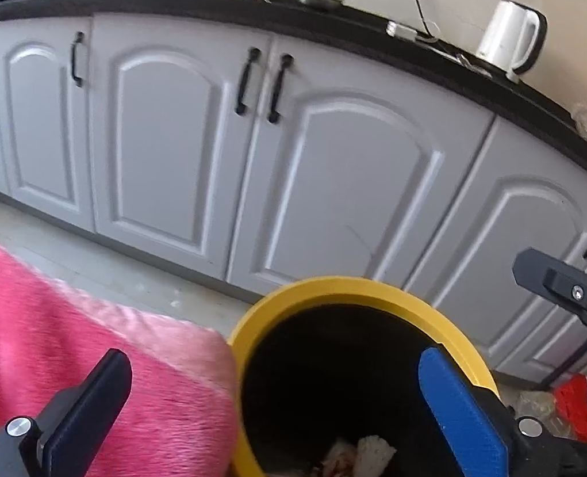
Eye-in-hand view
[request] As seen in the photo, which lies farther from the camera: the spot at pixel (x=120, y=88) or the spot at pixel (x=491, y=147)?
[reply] The spot at pixel (x=120, y=88).
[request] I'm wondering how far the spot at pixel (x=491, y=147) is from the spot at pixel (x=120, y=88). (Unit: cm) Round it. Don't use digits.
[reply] Seventy-two centimetres.
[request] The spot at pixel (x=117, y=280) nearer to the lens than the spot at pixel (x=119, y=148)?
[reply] No.
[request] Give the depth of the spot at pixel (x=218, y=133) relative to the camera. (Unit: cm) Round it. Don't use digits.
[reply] Sixty-five centimetres.
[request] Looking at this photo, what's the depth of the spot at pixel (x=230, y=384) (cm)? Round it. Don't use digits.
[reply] Twenty centimetres.
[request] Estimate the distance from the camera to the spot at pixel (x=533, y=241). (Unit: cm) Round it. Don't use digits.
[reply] Sixty-one centimetres.
